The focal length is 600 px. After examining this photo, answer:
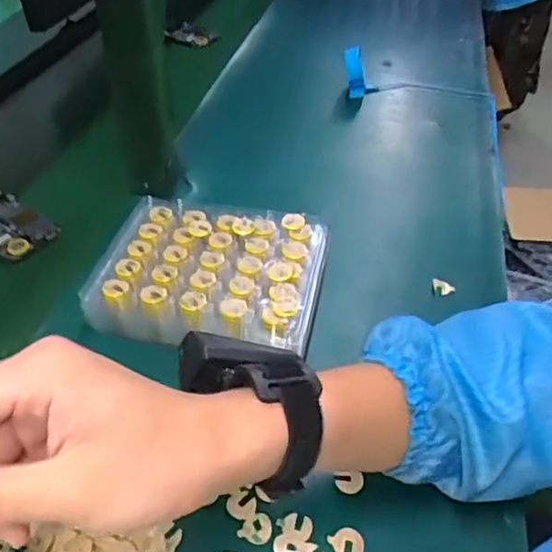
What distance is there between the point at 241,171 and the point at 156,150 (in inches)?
6.66

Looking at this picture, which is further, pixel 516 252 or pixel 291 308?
pixel 516 252

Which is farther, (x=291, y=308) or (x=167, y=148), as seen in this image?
(x=167, y=148)

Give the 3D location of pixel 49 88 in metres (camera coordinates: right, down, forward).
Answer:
(-0.319, -0.265, 0.814)

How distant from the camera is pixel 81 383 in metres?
0.238

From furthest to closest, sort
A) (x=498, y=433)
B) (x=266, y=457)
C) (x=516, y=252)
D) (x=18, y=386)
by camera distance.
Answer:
(x=516, y=252) → (x=498, y=433) → (x=266, y=457) → (x=18, y=386)

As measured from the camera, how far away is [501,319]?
1.245 ft

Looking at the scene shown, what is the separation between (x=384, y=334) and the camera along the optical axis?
0.365 metres

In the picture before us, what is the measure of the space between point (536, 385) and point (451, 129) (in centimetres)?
47.3

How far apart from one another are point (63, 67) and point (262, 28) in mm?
337

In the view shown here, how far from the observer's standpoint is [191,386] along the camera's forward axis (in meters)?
0.335

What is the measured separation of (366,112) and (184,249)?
16.44 inches

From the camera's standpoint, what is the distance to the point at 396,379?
32.7cm

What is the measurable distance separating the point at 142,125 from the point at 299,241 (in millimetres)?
192

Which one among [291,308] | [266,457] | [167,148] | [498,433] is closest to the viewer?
[266,457]

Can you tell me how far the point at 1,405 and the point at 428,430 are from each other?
21.4cm

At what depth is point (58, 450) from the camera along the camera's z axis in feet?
0.784

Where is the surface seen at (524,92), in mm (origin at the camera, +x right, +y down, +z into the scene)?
(914, -682, 2340)

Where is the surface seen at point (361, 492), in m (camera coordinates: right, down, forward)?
(0.051, 0.133, 0.374)

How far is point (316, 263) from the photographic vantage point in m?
0.494

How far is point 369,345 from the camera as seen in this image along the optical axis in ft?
1.217

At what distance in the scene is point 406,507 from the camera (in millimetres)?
369

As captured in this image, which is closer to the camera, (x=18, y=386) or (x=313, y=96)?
(x=18, y=386)
